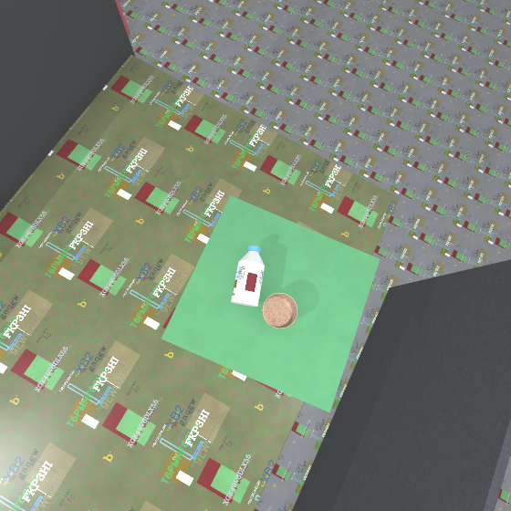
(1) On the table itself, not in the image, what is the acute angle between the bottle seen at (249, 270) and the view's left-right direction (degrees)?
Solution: About 80°.
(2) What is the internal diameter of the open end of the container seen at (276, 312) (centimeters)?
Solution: About 7.8 cm.
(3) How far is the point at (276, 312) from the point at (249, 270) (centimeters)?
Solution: About 12.9 cm.
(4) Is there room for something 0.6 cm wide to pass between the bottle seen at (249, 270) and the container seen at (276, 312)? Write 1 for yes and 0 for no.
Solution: 1
